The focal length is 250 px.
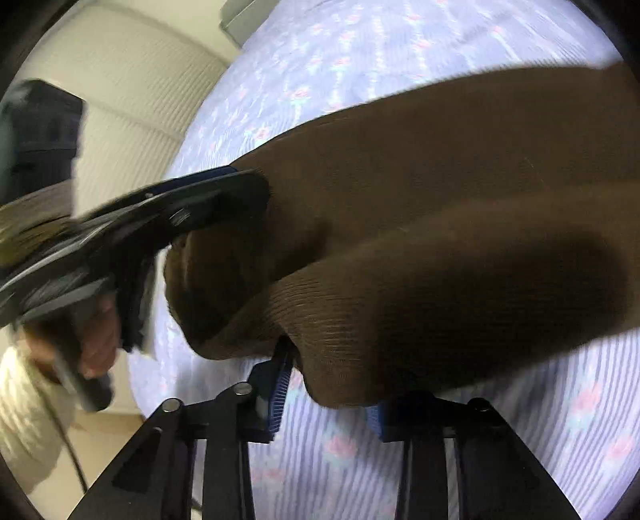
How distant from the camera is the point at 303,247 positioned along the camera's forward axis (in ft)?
0.449

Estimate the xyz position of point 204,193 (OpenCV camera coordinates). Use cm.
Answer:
(-4.5, -3.1, 8.1)

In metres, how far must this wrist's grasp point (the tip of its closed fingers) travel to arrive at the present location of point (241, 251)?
0.080

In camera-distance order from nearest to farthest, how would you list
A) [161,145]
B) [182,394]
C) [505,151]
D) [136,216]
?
[136,216] → [505,151] → [182,394] → [161,145]

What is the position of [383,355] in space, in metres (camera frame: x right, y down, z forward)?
(0.020, 0.027, 0.079)

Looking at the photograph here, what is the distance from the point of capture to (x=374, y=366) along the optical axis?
0.260 feet

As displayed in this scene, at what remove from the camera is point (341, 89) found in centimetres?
20.3

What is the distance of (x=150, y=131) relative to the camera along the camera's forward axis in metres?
1.111

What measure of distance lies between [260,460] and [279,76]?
0.512 metres

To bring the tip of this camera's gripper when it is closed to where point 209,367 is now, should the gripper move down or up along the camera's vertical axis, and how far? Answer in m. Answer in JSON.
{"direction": "down", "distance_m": 0.065}

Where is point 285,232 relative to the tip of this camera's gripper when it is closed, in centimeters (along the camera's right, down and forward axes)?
(-2.4, -6.1, 1.1)

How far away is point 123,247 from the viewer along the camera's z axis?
0.201 feet

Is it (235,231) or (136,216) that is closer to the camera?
(136,216)

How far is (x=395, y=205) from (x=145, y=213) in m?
0.109

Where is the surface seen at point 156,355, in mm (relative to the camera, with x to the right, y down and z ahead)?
(-330, 157, 387)

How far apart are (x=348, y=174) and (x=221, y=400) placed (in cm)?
12.3

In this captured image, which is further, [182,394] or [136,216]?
[182,394]

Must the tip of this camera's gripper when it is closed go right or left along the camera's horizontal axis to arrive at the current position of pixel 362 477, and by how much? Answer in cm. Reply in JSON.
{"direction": "right", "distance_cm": 2.2}

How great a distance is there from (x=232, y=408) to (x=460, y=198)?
0.125 metres

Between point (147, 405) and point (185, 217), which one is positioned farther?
point (147, 405)

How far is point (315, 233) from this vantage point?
5.26 inches

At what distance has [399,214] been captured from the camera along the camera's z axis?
0.375ft

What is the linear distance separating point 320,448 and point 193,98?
2089mm

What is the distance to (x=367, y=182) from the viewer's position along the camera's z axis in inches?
4.84

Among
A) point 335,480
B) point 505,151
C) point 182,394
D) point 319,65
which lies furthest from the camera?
point 182,394

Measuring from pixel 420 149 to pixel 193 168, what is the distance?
511 millimetres

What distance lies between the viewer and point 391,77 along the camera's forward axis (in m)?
0.168
